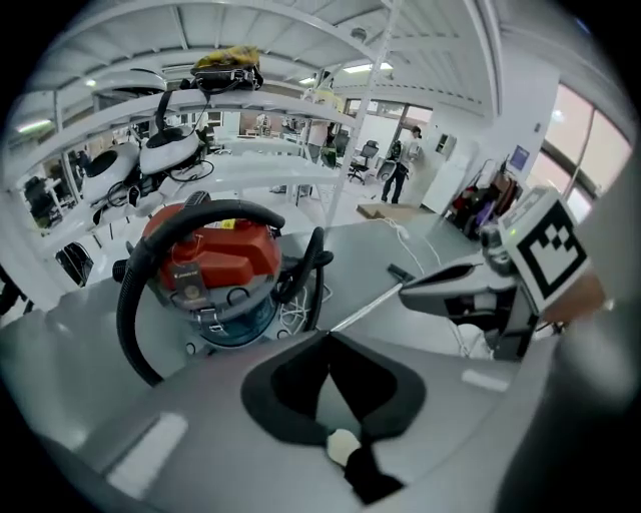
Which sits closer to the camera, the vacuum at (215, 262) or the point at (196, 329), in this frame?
vacuum at (215, 262)

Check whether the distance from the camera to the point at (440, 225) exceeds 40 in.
Yes

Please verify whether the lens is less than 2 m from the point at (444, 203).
No

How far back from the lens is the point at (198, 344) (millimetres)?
340

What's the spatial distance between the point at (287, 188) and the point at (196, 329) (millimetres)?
1447

